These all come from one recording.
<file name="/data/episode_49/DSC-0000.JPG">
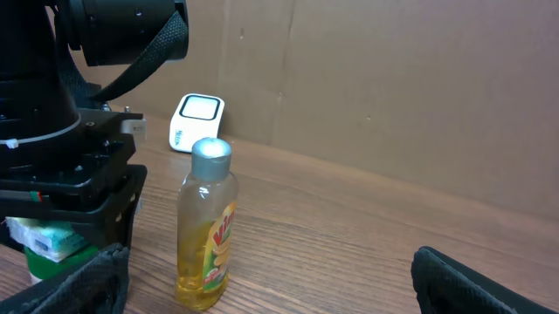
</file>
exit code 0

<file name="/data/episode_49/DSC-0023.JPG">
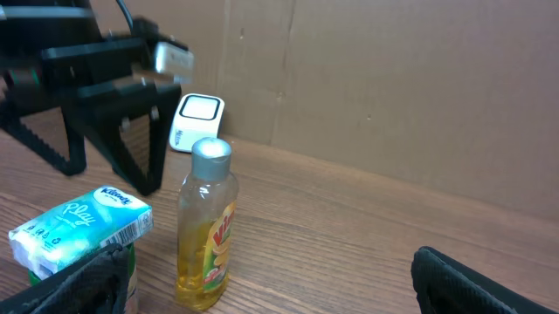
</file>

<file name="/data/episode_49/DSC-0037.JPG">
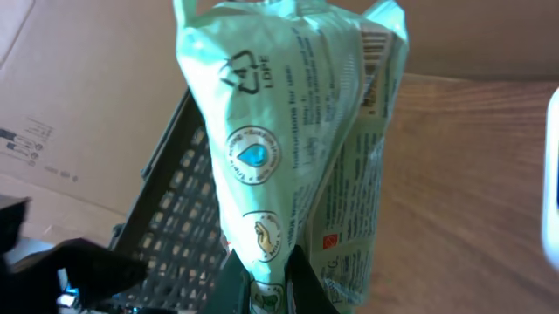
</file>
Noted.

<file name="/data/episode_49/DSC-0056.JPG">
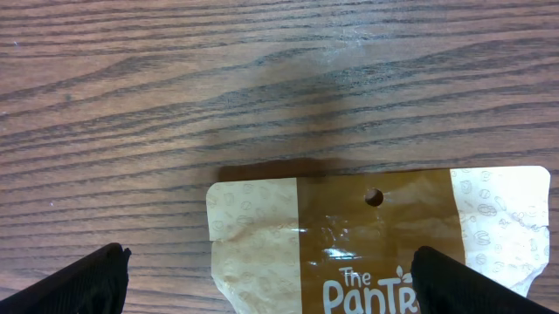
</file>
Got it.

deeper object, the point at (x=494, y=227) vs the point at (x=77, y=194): the point at (x=77, y=194)
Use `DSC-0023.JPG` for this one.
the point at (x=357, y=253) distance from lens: 379 millimeters
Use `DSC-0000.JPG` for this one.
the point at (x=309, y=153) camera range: 645 millimeters
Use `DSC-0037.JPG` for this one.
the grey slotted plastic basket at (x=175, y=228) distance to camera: 465 millimeters
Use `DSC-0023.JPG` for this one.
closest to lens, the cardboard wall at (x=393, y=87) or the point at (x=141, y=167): the point at (x=141, y=167)
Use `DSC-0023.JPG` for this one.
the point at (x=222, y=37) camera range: 600 millimeters
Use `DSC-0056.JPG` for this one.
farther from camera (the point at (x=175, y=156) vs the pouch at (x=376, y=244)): the point at (x=175, y=156)
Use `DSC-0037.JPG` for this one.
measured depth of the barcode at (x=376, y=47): 84 millimeters
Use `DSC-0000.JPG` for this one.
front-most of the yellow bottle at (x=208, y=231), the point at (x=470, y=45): the yellow bottle at (x=208, y=231)
